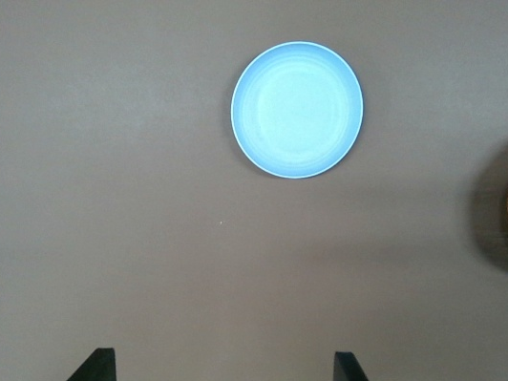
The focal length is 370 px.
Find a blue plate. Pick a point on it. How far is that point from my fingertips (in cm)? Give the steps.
Where the fingertips would meet: pixel (225, 373), depth ~ 16.4 cm
Blue plate: pixel (297, 109), depth ~ 57.5 cm
Forward = object depth - fingertip depth = 57.5 - 16.4 = 41.1 cm
Right of the fingertips ~ 8.7 cm
Down from the fingertips ~ -25.5 cm
Distance = sqrt(forward**2 + right**2 + down**2) = sqrt(41.1**2 + 8.7**2 + (-25.5)**2) = 49.1 cm
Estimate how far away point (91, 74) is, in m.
0.58
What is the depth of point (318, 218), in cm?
62.1
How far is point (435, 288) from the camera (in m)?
0.64
